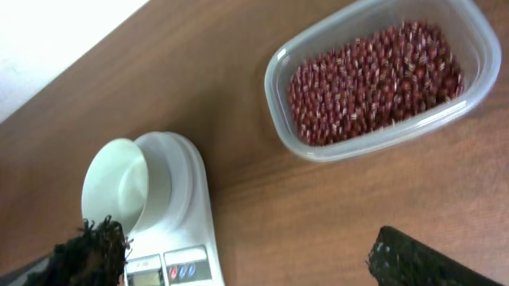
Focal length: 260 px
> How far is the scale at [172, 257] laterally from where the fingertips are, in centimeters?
Left: 10.0 centimeters.
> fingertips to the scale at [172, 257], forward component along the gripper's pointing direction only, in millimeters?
157 millimeters.
